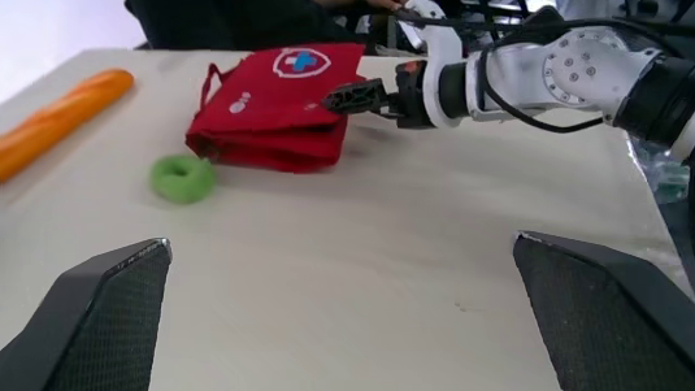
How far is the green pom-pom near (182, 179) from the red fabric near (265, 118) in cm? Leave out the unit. 9.8
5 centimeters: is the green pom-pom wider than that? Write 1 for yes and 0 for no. 1
